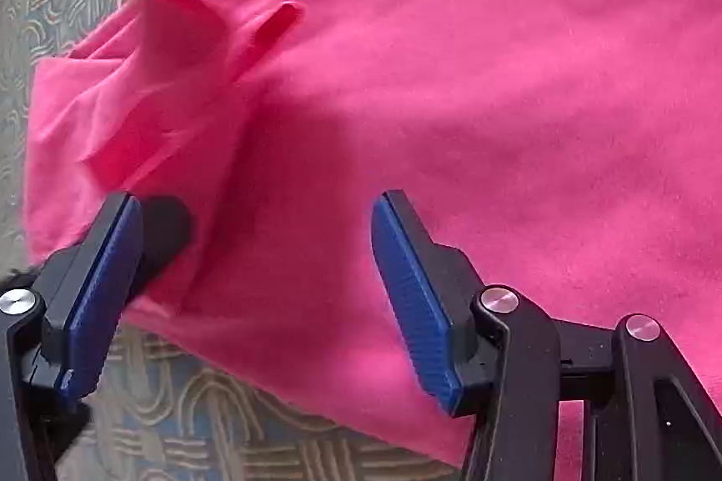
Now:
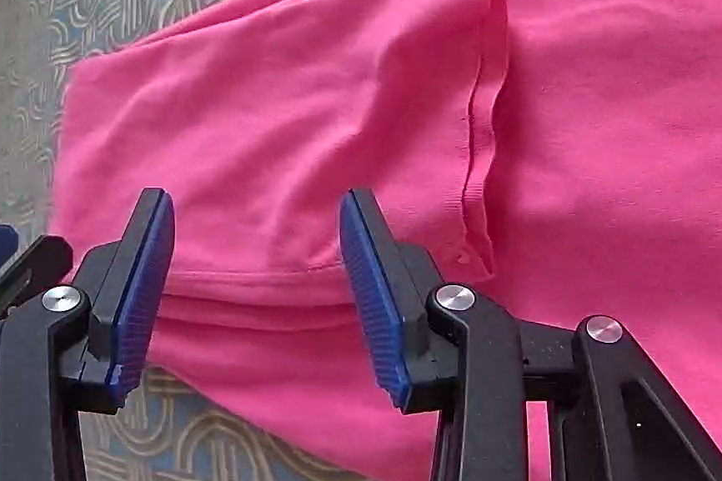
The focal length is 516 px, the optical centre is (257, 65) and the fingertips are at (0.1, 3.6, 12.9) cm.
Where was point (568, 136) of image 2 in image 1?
[483, 37]
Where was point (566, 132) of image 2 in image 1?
[481, 34]
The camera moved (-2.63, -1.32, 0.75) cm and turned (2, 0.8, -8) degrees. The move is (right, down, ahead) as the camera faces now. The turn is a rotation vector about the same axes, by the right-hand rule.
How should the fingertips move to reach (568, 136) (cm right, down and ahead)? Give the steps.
In image 1: (483, 37)
Lens distortion: too large to triangulate
Estimated depth ≈ 11.9 cm
Right of the camera ≈ 8.3 cm
Down from the camera ≈ 1.9 cm
From the fingertips = (right, down, depth) - fingertips = (8.3, 1.9, 11.9) - (0.1, 3.6, 12.9) = (8.2, -1.7, -1.0) cm
Between the fingers? no
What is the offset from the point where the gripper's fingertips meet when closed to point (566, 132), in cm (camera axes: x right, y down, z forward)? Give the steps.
In image 1: (481, 34)
Lens distortion: too large to triangulate
Estimated depth ≈ 11.9 cm
Right of the camera ≈ 8.3 cm
Down from the camera ≈ 1.8 cm
From the fingertips = (right, down, depth) - fingertips = (8.3, 1.8, 11.9) - (0.1, 3.6, 12.9) = (8.2, -1.8, -1.0) cm
Between the fingers? no
